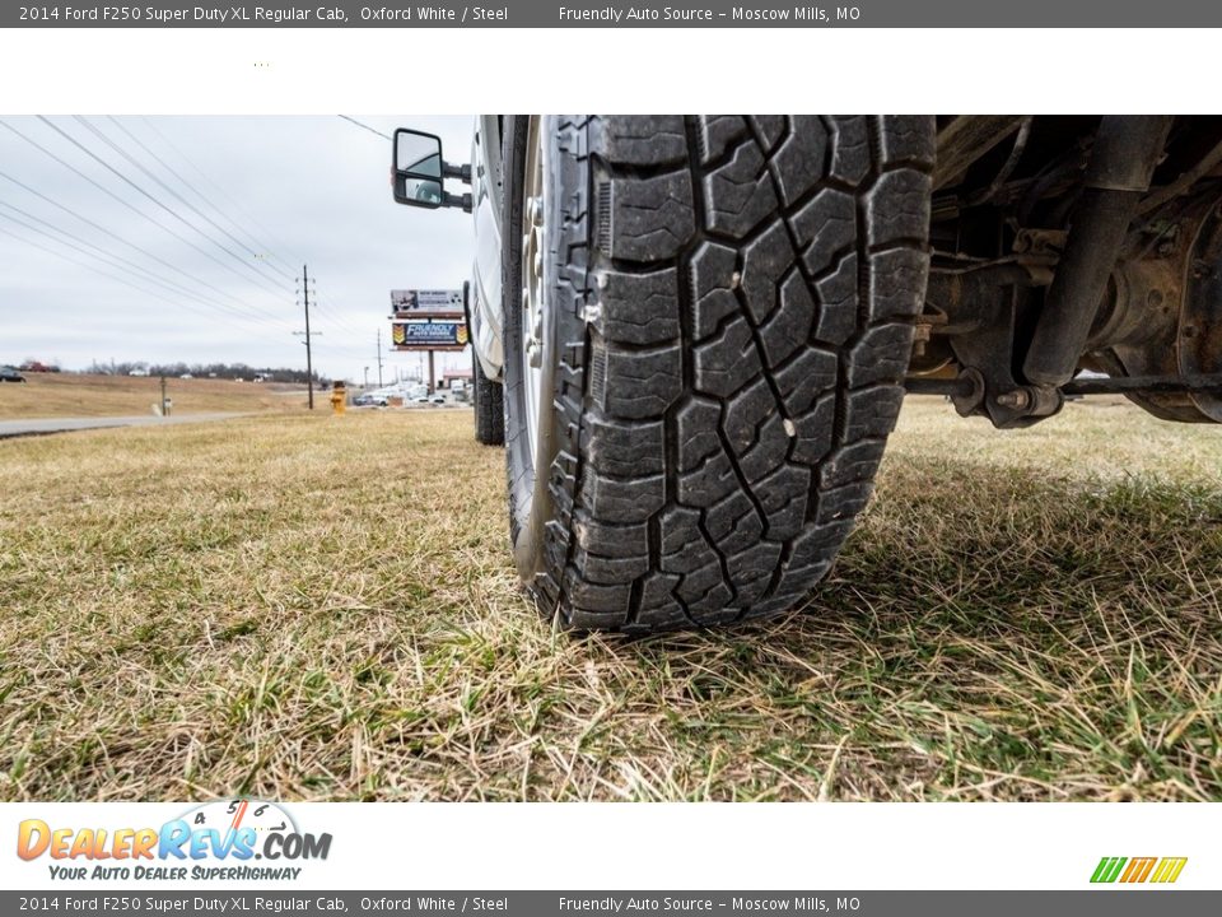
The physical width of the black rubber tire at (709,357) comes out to 0.305 meters.
